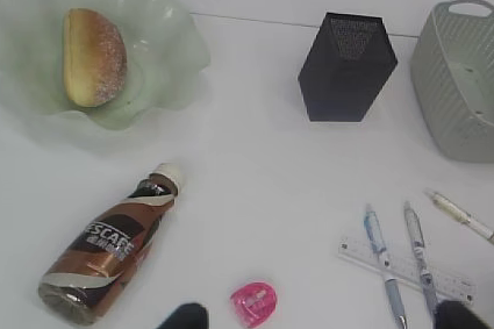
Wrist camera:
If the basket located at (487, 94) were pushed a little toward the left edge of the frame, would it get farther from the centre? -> no
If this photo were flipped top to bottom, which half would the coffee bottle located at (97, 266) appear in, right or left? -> left
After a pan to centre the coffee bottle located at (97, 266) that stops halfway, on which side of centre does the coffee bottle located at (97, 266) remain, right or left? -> left
